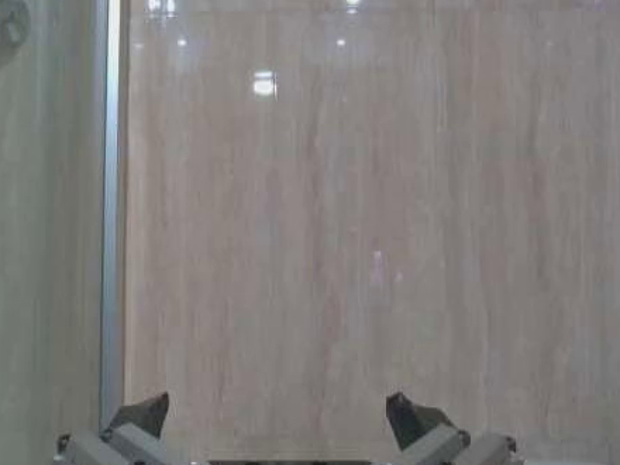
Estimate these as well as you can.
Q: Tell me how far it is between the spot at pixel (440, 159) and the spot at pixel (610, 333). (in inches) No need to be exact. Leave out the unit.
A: 14
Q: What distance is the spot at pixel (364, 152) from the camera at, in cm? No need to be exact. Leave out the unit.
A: 83
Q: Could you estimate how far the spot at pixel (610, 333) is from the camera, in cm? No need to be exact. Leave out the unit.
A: 83
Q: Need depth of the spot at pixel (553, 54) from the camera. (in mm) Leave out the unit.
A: 868
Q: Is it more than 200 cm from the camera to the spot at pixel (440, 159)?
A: no
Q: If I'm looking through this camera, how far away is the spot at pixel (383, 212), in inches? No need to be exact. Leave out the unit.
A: 32
